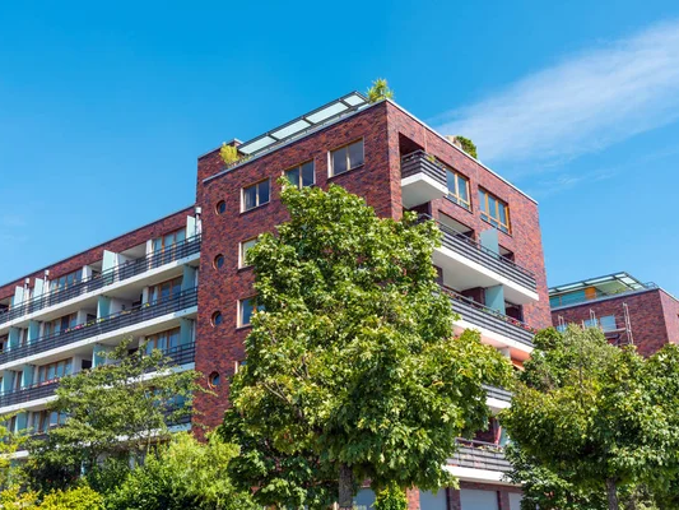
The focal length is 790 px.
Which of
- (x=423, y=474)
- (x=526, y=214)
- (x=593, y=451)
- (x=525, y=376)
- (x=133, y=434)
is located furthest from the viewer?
(x=526, y=214)

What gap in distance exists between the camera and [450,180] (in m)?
34.7

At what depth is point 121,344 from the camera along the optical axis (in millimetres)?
32774

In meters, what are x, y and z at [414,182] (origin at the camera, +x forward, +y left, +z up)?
(30.78, -2.93, 2.80)

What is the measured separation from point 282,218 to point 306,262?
1231 centimetres

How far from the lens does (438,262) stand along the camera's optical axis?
32.3m

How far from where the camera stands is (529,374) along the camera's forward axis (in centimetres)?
2556

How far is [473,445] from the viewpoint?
1233 inches

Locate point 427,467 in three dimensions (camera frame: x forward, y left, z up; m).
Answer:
(17.05, -1.90, -4.58)

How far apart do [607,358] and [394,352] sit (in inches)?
621

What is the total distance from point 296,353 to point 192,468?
9499 millimetres

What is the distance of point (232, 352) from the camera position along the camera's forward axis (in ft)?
108

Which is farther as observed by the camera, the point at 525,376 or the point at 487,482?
the point at 487,482

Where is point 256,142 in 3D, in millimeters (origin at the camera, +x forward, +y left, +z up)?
(38618, 4062, 5531)

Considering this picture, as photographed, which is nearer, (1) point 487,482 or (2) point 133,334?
(1) point 487,482

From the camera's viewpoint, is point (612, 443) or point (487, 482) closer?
point (612, 443)

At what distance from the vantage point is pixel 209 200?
3714cm

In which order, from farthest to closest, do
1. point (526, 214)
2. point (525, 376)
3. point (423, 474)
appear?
point (526, 214) → point (525, 376) → point (423, 474)

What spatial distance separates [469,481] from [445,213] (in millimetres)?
10863

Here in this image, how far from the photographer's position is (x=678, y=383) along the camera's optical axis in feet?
66.0

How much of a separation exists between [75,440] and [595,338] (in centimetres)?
2177

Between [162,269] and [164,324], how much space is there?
2.86 meters

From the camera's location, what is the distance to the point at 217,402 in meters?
32.6
